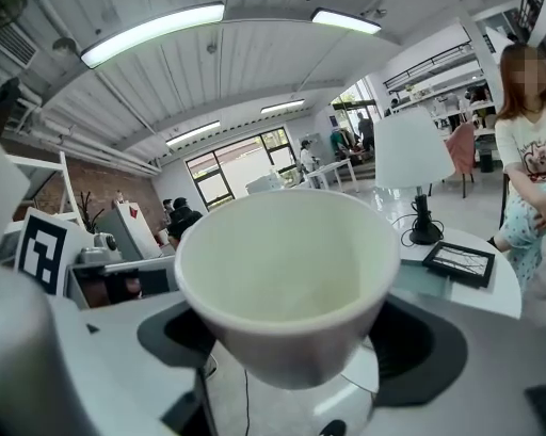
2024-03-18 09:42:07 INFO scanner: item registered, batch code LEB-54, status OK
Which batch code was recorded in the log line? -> LEB-54
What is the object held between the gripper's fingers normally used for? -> It is normally used for holding a drink.
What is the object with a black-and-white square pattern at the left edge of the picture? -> It is a printed square marker, like those used for camera tracking.
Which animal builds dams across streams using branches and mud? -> The beaver
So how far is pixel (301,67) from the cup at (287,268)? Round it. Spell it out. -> three hundred eighty-five centimetres
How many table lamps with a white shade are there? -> There is one table lamp with a white shade.
